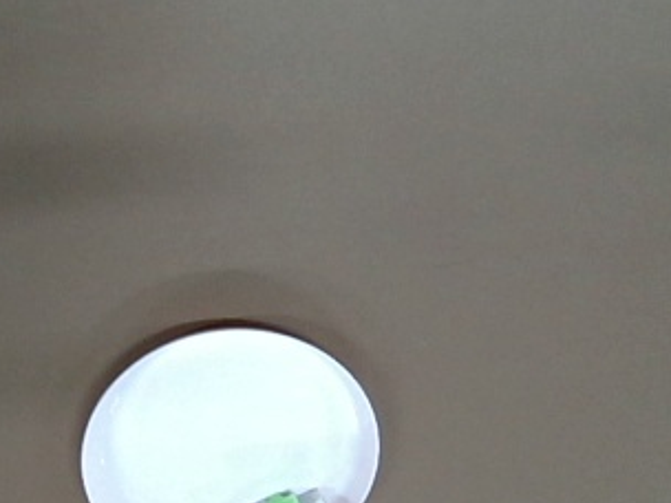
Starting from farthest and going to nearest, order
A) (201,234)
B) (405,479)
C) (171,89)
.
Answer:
(405,479) → (201,234) → (171,89)

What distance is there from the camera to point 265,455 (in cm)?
54.6

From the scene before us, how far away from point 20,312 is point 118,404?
8.1 centimetres

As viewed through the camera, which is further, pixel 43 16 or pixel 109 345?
pixel 109 345

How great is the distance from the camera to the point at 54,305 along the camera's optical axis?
485 millimetres

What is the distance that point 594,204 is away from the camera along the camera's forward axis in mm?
527

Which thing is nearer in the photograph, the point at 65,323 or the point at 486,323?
the point at 65,323

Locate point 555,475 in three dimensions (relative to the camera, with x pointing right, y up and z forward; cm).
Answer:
(14.9, -15.3, 60.3)

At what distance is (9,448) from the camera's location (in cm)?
51.5

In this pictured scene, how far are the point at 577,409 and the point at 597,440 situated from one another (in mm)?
31

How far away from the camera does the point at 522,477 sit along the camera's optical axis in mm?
597

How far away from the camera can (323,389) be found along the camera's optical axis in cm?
53.3

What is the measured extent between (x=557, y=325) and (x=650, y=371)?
79mm

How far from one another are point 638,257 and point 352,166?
194 mm

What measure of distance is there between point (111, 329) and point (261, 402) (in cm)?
10.4

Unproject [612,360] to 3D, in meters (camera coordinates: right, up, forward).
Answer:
(0.178, -0.071, 0.574)

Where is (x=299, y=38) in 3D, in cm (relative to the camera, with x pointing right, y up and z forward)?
(-2.0, 11.4, 45.5)

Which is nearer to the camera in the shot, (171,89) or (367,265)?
(171,89)

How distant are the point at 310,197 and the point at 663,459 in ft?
1.06

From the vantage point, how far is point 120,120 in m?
0.45

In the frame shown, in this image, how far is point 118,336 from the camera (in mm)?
500

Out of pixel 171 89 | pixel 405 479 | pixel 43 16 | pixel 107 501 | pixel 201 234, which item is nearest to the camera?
pixel 43 16

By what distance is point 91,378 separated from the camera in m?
0.51
